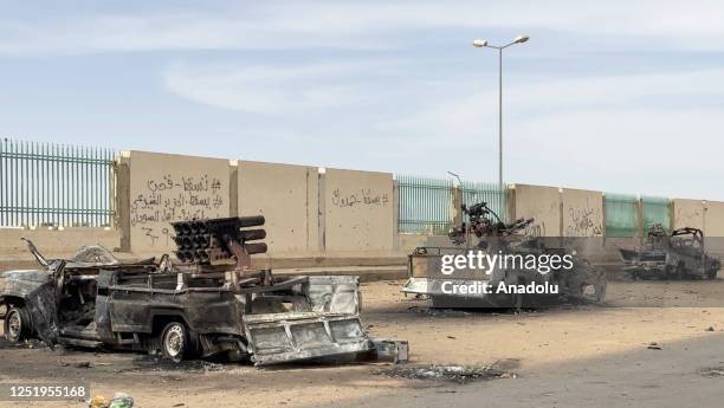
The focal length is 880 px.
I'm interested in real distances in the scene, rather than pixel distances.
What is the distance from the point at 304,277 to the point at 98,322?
3034 mm

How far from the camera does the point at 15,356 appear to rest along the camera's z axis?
40.6 feet

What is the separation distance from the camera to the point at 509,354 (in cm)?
1296

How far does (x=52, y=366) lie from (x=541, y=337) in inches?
314

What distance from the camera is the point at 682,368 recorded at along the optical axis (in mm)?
11141

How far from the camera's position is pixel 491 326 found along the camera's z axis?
16.8 m

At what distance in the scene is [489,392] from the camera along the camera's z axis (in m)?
9.35

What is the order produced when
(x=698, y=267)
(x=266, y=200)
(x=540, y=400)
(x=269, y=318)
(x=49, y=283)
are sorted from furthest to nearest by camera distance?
(x=698, y=267) → (x=266, y=200) → (x=49, y=283) → (x=269, y=318) → (x=540, y=400)

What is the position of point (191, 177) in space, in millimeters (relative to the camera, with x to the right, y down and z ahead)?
(-4647, -707, 23891)

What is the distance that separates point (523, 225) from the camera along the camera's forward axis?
2122 centimetres

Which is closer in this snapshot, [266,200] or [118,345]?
[118,345]

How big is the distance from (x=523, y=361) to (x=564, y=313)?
763 cm

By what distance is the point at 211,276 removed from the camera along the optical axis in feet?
38.7

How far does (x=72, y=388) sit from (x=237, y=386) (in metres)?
1.78

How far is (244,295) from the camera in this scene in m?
11.0

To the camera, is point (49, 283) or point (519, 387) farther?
point (49, 283)

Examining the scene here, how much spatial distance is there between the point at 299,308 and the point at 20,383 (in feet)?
12.4

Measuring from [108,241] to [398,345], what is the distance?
12.0 metres

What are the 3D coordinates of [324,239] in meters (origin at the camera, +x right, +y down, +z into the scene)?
(-1.20, 1.14, 28.20)

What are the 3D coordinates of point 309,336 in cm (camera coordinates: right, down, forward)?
(-67, 168, 1117)

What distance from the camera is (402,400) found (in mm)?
8867

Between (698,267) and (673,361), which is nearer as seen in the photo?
(673,361)

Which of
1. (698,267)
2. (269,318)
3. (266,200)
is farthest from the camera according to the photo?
(698,267)
